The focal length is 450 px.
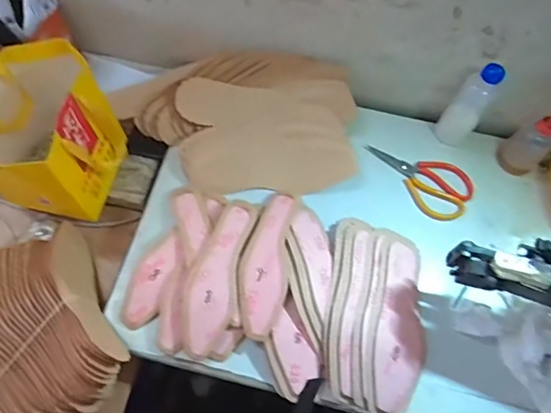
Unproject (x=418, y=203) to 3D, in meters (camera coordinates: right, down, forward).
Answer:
(0.247, -0.005, 0.793)

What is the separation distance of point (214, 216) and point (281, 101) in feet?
0.751

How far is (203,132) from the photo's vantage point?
791 millimetres

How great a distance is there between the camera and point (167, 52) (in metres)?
0.846

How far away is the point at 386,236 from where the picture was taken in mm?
739

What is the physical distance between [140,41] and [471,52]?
1.871ft

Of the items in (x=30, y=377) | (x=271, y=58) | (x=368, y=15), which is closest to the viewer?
(x=30, y=377)

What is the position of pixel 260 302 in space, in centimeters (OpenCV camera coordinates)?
(-2.1, 14.0, 65.7)

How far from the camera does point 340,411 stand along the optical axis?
64.4 cm

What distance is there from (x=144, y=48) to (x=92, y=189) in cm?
29.3

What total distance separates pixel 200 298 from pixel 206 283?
2.3 cm

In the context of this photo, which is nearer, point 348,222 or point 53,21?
point 348,222

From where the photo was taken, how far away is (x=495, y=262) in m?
0.560

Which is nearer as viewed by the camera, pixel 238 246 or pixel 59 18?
pixel 238 246

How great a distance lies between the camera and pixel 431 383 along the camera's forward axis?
0.659 meters

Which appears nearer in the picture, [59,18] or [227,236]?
[227,236]

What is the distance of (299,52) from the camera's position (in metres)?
0.768

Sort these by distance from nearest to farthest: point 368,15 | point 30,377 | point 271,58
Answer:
1. point 30,377
2. point 368,15
3. point 271,58

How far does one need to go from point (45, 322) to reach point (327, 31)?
24.16 inches

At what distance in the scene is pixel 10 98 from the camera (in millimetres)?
711

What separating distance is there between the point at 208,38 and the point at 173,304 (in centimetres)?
46.3

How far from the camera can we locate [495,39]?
0.678 metres

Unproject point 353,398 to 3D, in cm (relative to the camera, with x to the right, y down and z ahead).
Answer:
(10.9, 26.7, 63.6)
